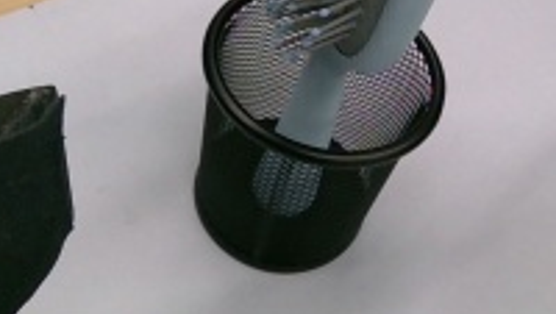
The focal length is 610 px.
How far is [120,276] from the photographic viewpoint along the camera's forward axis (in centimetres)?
26.5

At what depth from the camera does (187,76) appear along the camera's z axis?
1.087ft

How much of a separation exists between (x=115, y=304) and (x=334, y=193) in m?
0.106

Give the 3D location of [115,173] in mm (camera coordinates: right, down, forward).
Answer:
(-76, 7, 292)

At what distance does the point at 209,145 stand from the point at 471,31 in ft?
0.755

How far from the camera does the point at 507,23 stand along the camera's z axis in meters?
0.404

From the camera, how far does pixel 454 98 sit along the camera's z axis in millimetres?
356

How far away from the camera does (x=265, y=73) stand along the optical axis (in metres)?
0.260

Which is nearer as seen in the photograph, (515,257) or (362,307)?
(362,307)

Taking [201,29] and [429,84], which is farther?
[201,29]

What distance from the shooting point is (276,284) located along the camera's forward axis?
27.4cm

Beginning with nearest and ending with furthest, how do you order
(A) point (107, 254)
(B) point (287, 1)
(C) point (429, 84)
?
(B) point (287, 1) → (C) point (429, 84) → (A) point (107, 254)

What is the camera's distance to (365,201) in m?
0.245

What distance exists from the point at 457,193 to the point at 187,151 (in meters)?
0.142

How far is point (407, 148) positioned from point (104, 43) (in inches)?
7.86

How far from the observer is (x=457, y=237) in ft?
0.992

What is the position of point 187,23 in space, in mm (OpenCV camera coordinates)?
(-52, -78, 353)
